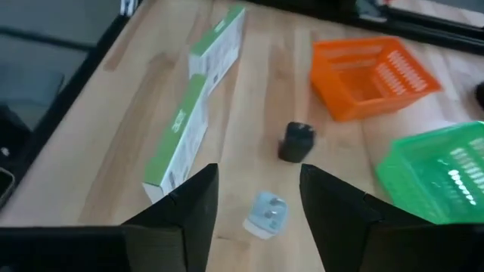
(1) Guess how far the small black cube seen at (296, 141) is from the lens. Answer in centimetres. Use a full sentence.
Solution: In this image, the depth of the small black cube seen at (296, 141) is roughly 27.2 centimetres.
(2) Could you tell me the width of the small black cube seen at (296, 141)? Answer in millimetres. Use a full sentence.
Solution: The width across the small black cube seen at (296, 141) works out to 33 millimetres.
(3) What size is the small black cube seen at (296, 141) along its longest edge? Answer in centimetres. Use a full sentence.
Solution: End to end, the small black cube seen at (296, 141) spans about 4.8 centimetres.
